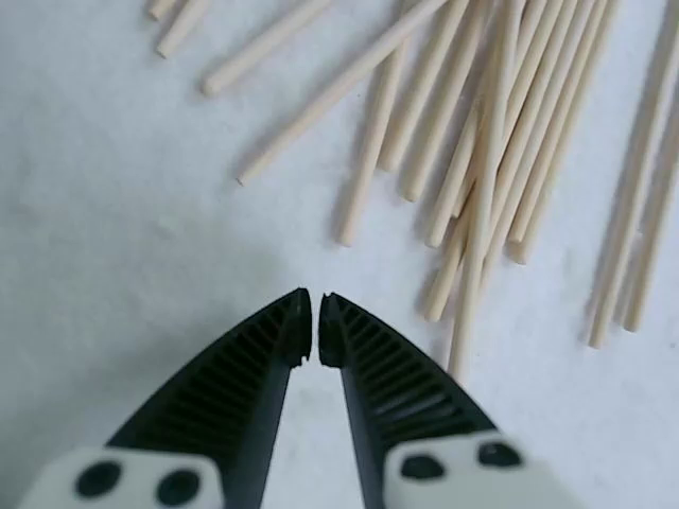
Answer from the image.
Operator: Give the 3D distance separating the spot at pixel (255, 132) and the spot at pixel (599, 182). Use mm. Answer in JSON.
Robot: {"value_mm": 139}
Operator: Would you say the spot at pixel (63, 125) or the spot at pixel (573, 226) is farther from the camera? Answer in JSON.
Robot: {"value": "spot at pixel (573, 226)"}
Operator: Give me the range from the camera to the spot at pixel (599, 182). Use mm. Answer in JSON.
Robot: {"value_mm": 194}
Operator: how far is the spot at pixel (573, 226) from the spot at pixel (371, 444) in real life
Use mm. Answer in JSON.
Robot: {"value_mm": 144}
Operator: Say the depth of the spot at pixel (197, 111). Use mm. Answer in JSON.
Robot: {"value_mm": 144}
Operator: Could you estimate how far the spot at pixel (255, 132) is from the camera? Use mm. Answer in JSON.
Robot: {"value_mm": 150}
Operator: Depth check: is the spot at pixel (371, 444) in front of the spot at pixel (77, 389) from the camera's point of view? Answer in JSON.
Robot: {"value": true}
